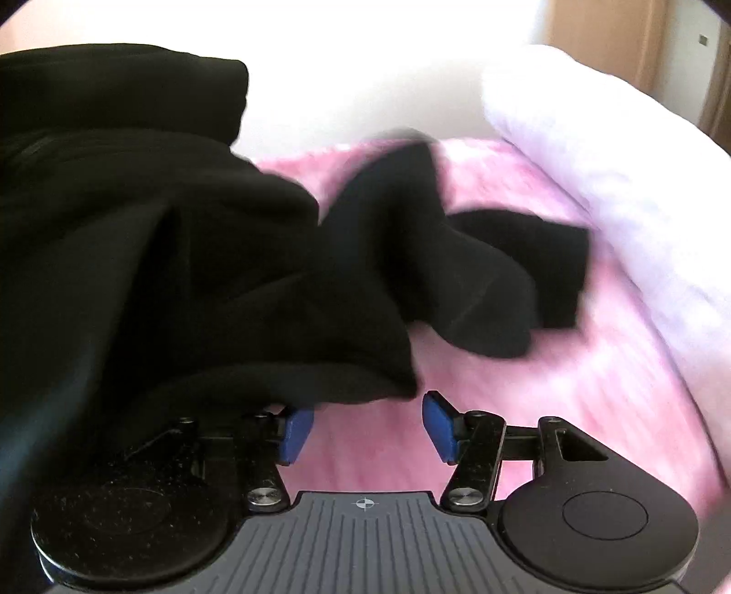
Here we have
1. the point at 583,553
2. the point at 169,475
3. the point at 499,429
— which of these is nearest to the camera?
the point at 583,553

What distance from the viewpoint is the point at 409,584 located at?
0.123 ft

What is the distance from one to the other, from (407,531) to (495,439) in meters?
0.040

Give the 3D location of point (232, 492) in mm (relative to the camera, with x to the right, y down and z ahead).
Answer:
(-24, 33, 58)

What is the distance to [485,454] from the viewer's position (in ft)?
0.235

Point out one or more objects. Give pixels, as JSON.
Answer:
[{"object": "black garment", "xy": [183, 274]}]

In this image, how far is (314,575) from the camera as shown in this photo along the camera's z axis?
3.9cm

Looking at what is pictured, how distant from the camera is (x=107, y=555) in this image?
3.4 cm

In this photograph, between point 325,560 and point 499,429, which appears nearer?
point 325,560

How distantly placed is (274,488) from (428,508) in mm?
29

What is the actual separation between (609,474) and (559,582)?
31mm

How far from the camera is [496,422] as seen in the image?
8.7 cm

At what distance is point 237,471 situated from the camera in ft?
0.214

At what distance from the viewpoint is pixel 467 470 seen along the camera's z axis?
6.6 centimetres

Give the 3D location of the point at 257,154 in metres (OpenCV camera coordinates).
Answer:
(-0.350, -0.598, 1.106)

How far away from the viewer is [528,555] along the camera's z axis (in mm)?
38

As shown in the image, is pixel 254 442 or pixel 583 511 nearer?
pixel 583 511

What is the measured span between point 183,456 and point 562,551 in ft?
0.256
